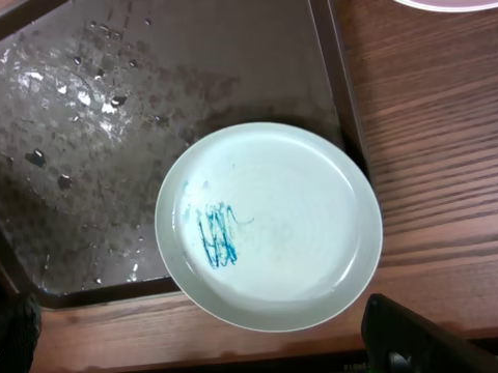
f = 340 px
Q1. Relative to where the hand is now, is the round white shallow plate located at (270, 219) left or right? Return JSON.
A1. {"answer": "right"}

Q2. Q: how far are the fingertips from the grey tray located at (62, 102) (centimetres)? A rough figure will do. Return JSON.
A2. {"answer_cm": 28}

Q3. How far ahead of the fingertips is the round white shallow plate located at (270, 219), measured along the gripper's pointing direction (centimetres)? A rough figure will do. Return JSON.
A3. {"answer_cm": 19}

